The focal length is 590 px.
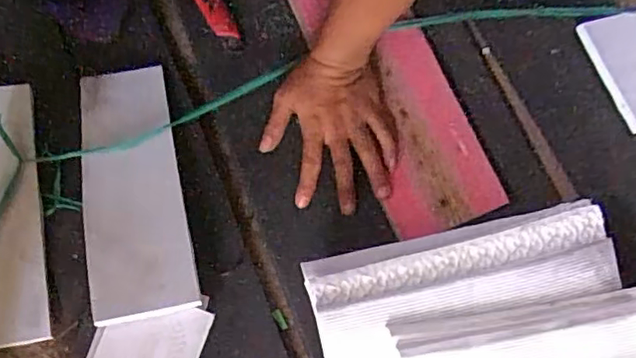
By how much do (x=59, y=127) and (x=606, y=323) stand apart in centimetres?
57.8

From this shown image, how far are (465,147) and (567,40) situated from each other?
0.197 m

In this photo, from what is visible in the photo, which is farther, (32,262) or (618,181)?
(618,181)

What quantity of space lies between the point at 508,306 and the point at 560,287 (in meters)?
0.053

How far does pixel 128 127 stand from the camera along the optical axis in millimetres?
647

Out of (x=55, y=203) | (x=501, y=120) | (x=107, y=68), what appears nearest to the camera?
(x=55, y=203)

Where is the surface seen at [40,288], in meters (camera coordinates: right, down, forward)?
(-0.290, 0.113, 0.574)

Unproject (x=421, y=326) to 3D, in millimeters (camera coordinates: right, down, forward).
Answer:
(91, 134, 544)

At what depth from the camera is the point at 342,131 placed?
2.170ft

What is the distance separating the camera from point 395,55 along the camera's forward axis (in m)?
0.718

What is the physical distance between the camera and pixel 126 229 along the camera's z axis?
60.1 cm

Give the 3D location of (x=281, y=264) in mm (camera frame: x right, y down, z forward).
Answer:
(-41, 94, 641)

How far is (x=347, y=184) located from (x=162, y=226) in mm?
207

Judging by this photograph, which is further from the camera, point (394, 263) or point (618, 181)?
point (618, 181)

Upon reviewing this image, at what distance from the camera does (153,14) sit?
27.84 inches

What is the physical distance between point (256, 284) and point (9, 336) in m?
0.261

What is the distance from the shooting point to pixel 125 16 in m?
0.692

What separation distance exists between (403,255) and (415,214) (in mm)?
115

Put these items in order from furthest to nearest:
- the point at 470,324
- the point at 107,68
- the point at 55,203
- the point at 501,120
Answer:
1. the point at 501,120
2. the point at 107,68
3. the point at 55,203
4. the point at 470,324

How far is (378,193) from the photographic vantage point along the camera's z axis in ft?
2.148

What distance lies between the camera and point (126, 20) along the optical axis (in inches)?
27.26

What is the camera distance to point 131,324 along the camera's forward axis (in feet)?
1.845
